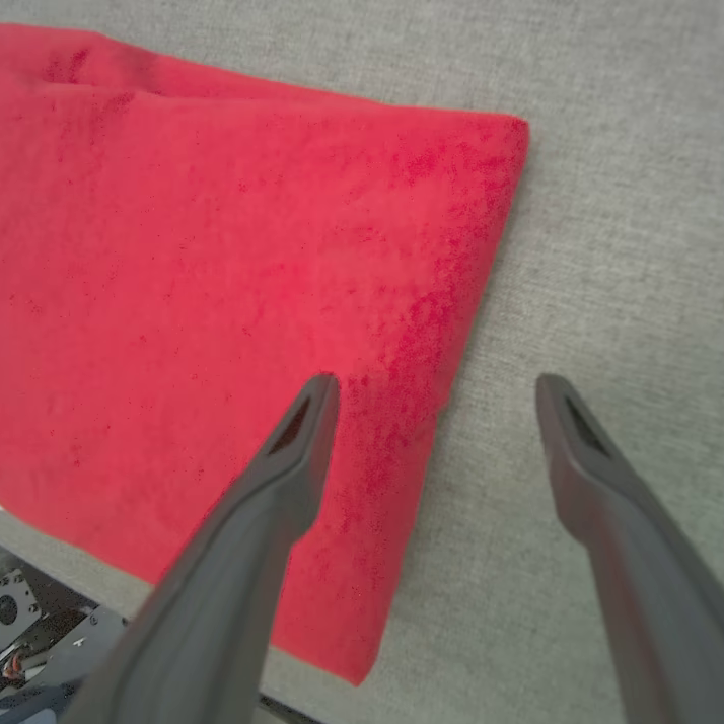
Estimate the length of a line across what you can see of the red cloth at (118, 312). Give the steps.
Real size ≈ 15.4 cm
Opposite edges: (52, 535), (193, 63)
Size in pixels = √((193 − 52)² + (535 − 63)²) = 493 px
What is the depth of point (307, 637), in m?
0.131
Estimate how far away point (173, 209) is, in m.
0.140
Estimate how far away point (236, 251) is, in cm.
13.7
